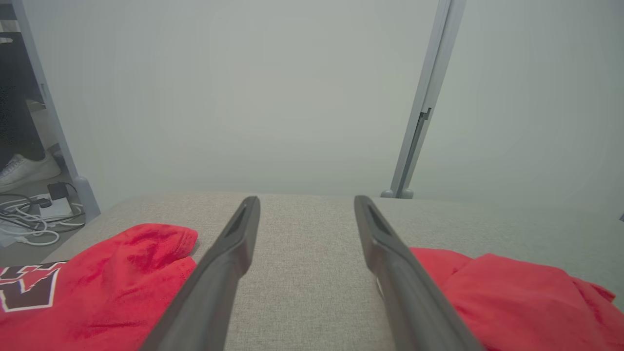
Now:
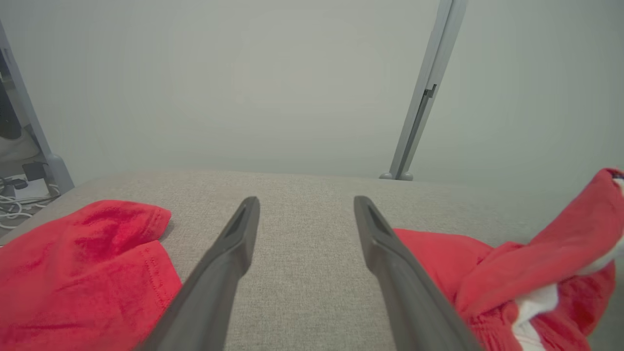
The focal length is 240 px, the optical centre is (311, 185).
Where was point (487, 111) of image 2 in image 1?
[481, 130]
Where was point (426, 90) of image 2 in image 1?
[422, 113]
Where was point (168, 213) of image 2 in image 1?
[196, 233]
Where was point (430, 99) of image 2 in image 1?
[426, 121]
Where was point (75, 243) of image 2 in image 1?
[127, 259]
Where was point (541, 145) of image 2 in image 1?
[537, 160]
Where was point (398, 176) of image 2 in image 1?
[398, 194]
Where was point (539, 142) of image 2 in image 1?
[534, 158]
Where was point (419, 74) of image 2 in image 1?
[414, 99]
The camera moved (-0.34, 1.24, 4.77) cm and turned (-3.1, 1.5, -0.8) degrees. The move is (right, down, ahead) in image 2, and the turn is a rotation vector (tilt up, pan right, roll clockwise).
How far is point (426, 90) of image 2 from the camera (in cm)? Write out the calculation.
Same point in image 1: (422, 113)
Lens distortion: small
Corrected for the turn = (422, 113) rotated by (3.1, -1.5, 0.8) degrees = (417, 101)
Disparity in y = 101 - 90 = 11 px
Pixels from centre = 101 - 185 = -84 px
Depth = (focal length * move down - pixels from centre * move ahead) / disparity = (240 * 1.24 - (-84) * 4.77) / 11 = (297.6 - (-400.68)) / 11 = 698.28 / 11 = 63.5 cm
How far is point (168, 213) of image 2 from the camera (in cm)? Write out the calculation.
Same point in image 1: (196, 233)
Lens distortion: small
Corrected for the turn = (196, 233) rotated by (3.1, -1.5, 0.8) degrees = (189, 219)
Disparity in x = 189 - 168 = 21 px
Pixels from centre = 189 - 311 = -122 px
Depth = (focal length * move right - pixels from centre * move ahead) / disparity = (240 * (-0.34) - (-122) * 4.77) / 21 = (-81.6 - (-581.94)) / 21 = 500.34 / 21 = 23.8 cm
